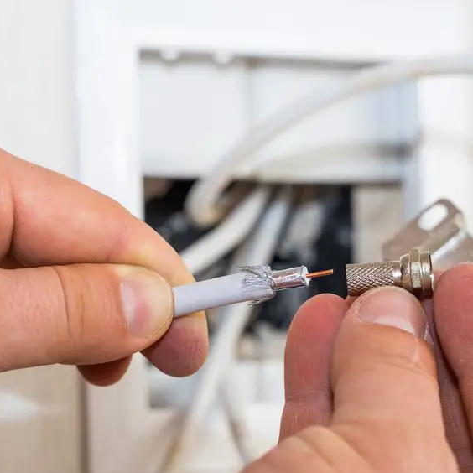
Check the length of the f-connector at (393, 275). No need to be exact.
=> Estimated 0.02 meters.
